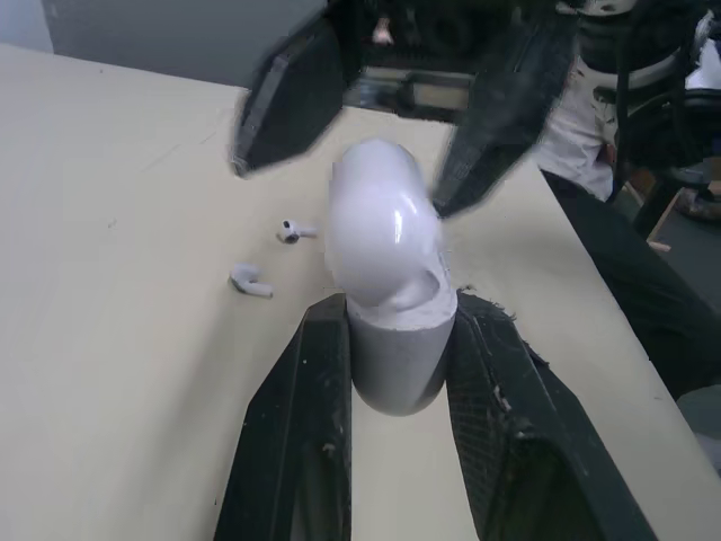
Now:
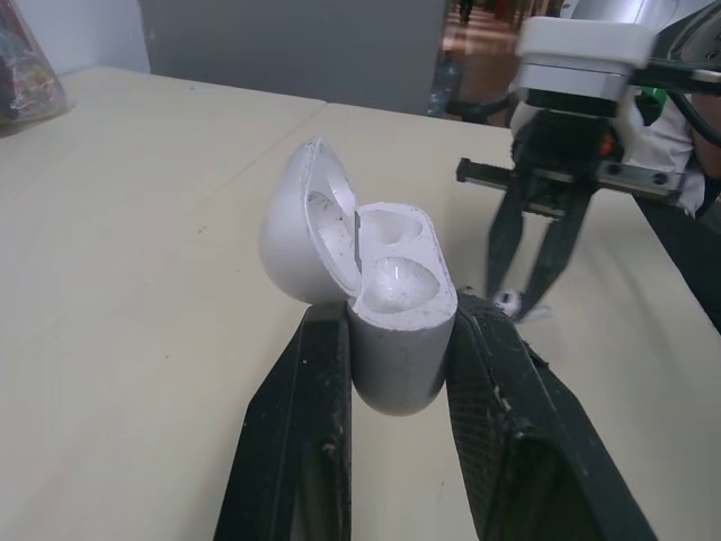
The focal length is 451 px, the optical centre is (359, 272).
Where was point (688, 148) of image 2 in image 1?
[598, 143]
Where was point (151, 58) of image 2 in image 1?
[54, 36]
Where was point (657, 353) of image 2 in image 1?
[568, 337]
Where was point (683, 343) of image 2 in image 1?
[591, 326]
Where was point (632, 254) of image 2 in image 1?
[547, 242]
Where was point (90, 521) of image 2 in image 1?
out of view
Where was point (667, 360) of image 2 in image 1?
[577, 343]
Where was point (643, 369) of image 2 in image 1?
[556, 353]
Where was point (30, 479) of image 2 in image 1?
out of view
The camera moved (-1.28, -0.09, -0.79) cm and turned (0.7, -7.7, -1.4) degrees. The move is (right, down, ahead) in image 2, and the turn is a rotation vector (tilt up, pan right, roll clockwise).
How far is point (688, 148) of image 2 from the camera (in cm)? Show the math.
Match in image 1: (598, 143)
Lens distortion: small
Without the rotation = (598, 143) rotated by (-0.7, 7.7, 1.4) degrees = (684, 145)
Disparity in x = 684 - 688 = -4 px, too small to triangulate
Depth by eye ≈ 69.1 cm
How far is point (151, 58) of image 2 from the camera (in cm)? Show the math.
Match in image 1: (54, 36)
Lens distortion: small
Without the rotation = (54, 36) rotated by (-0.7, 7.7, 1.4) degrees = (142, 54)
Disparity in x = 142 - 151 = -9 px, too small to triangulate
Depth by eye ≈ 79.7 cm
